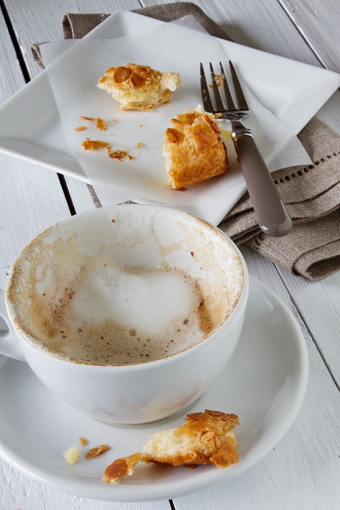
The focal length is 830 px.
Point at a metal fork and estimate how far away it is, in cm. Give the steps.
Pixel: (248, 155)
Edges: (211, 65), (280, 236)
Size in pixels = √((280 - 211)² + (236 - 65)²) = 184 px
Actual size ≈ 11.8 cm
Distance from the camera = focal length · actual size / size in pixels = 830 · 11.8 / 184 = 53.2 cm
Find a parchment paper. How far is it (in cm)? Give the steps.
Pixel: (129, 131)
Edges: (49, 80), (309, 162)
Size in pixels = √((309 - 49)² + (162 - 80)²) = 273 px
Actual size ≈ 20.9 cm
Distance from the camera = focal length · actual size / size in pixels = 830 · 20.9 / 273 = 63.5 cm
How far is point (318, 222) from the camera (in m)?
0.530
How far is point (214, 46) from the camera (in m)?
0.697
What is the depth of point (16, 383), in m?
0.401
